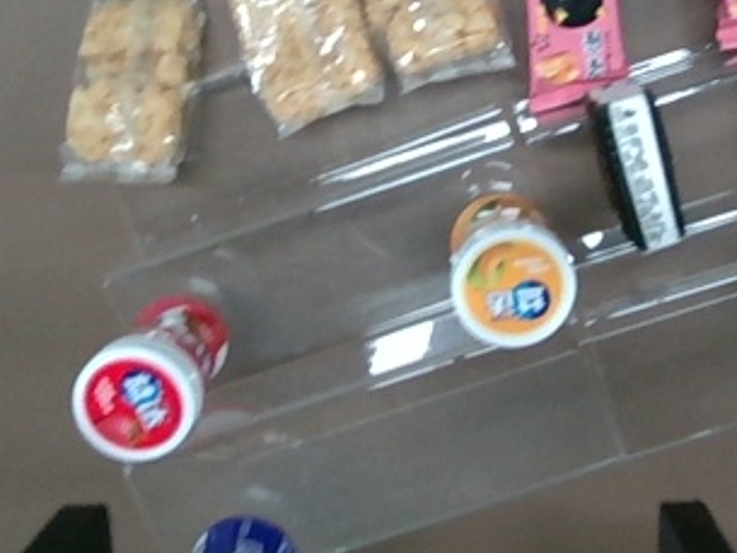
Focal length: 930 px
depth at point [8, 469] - 25.3 in
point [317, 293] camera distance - 23.3 in
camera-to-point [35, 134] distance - 22.8 in
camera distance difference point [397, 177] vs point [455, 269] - 6.1 in
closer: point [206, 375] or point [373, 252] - Point [206, 375]
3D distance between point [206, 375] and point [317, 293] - 5.5 in
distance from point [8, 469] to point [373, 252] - 11.1 in
